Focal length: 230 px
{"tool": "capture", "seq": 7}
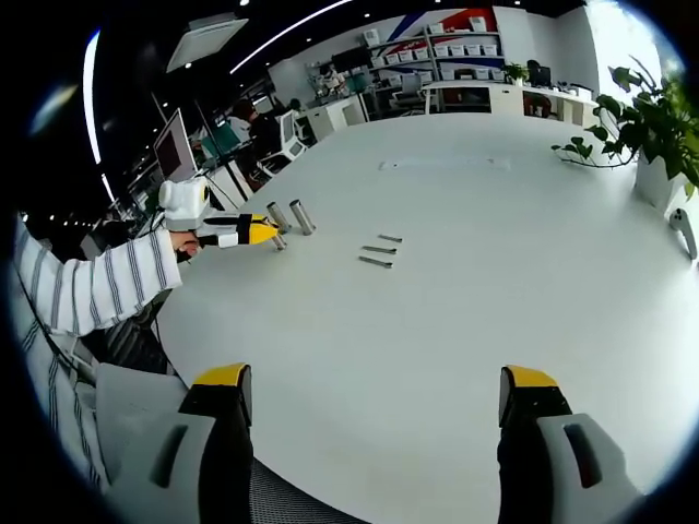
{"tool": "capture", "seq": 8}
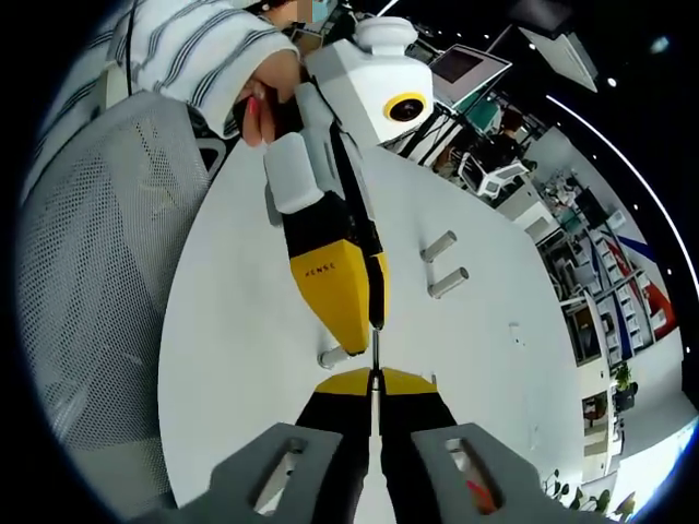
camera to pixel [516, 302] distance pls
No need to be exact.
Relative to the camera, pixel [516, 302] sits at a depth of 48 cm.
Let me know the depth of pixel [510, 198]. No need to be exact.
Pixel [510, 198] appears at a camera distance of 289 cm.
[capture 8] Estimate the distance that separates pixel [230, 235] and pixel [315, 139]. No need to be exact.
Measured point to point, pixel [230, 235] and pixel [315, 139] are 19 cm apart.
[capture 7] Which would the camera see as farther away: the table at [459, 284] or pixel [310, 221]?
Of the table at [459, 284] and pixel [310, 221], the one sitting further away is pixel [310, 221].
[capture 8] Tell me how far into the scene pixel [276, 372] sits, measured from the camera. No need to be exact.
The range from the camera to pixel [276, 372] is 19 cm.
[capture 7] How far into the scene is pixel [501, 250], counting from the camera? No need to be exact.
Pixel [501, 250] has a depth from the camera of 25 cm.
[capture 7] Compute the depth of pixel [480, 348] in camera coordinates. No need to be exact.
Pixel [480, 348] lies at roughly 19 cm from the camera.
